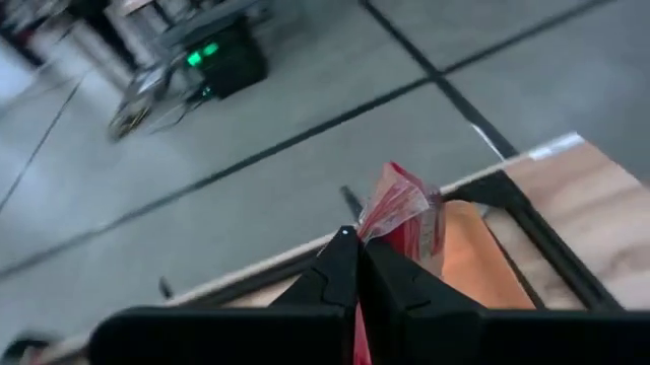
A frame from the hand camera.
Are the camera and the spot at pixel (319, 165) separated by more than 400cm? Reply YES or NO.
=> NO
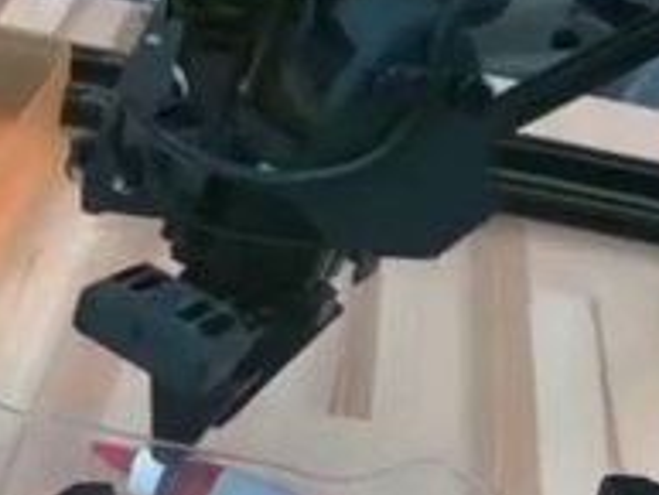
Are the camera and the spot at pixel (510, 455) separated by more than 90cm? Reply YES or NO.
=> NO
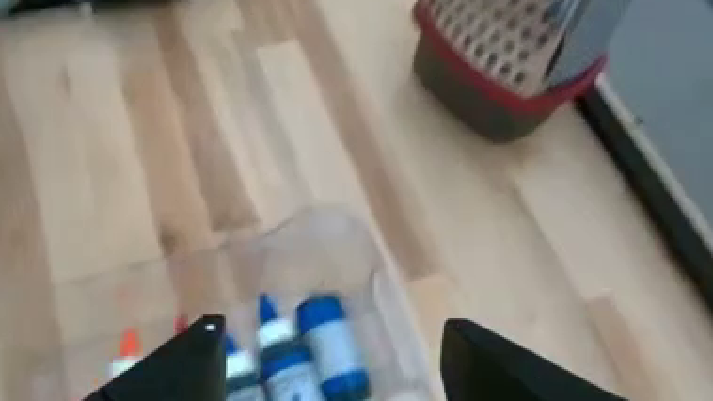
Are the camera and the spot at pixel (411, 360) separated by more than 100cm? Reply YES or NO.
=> NO
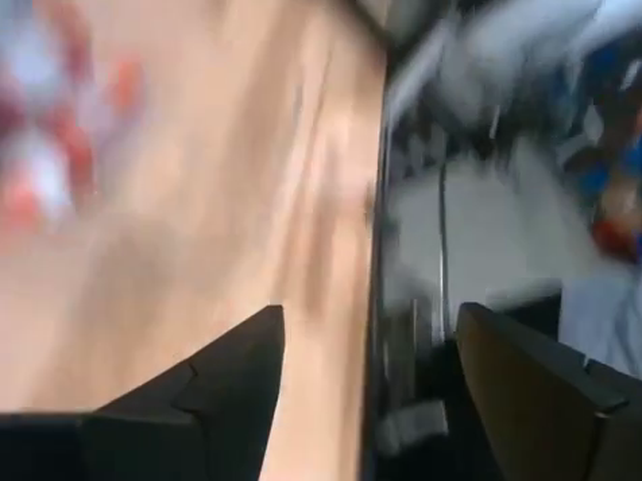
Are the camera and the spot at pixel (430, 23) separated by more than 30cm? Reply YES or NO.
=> YES
